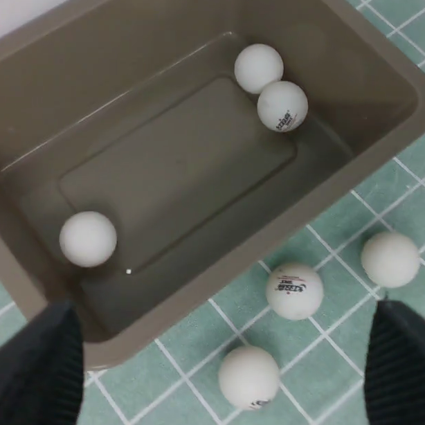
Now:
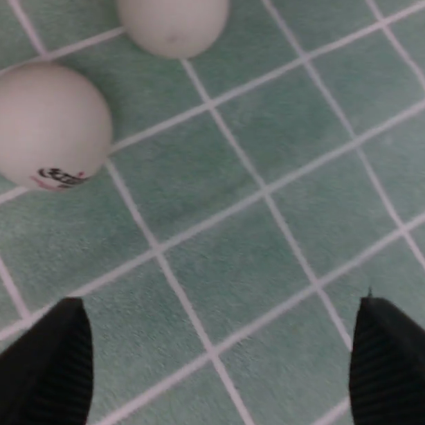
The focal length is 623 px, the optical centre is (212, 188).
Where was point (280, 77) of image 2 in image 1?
[361, 308]
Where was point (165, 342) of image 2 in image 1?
out of view
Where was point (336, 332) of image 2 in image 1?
out of view
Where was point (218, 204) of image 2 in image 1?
[343, 392]
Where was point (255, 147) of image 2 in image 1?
[356, 353]
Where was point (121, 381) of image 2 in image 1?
out of view
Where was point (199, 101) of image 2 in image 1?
[319, 334]
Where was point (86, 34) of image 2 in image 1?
[253, 314]
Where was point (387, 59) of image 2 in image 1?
[423, 278]
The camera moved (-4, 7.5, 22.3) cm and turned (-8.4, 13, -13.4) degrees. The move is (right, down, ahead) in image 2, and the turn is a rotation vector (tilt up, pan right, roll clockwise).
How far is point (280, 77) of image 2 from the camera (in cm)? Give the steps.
Match in image 1: (361, 308)
Lens distortion: small
Without the rotation = (361, 308) rotated by (8.4, -13, 13.4) degrees = (197, 228)
Shift in y = 228 - 77 = 151 px
Pixels from centre = 228 - 188 = 40 px
Depth = (focal length * move down - pixels from centre * move ahead) / shift = (623 * 7.5 - 40 * 22.3) / 151 = (4672.5 - 892) / 151 = 3780.5 / 151 = 25.0 cm
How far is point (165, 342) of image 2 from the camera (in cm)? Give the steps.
Match in image 1: out of view, so can't triangulate
Depth by eye: about 21.2 cm
